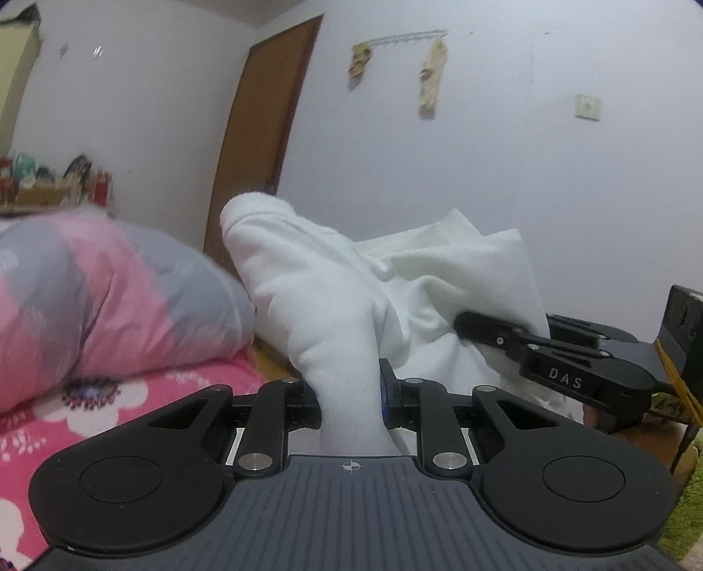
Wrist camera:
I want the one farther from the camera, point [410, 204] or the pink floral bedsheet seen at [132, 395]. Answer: That would be point [410, 204].
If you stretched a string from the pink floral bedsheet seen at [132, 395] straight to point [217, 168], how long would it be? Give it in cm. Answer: 203.9 centimetres
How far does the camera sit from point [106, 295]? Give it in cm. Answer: 42.4 centimetres from the camera.
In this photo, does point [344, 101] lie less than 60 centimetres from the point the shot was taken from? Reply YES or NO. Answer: NO
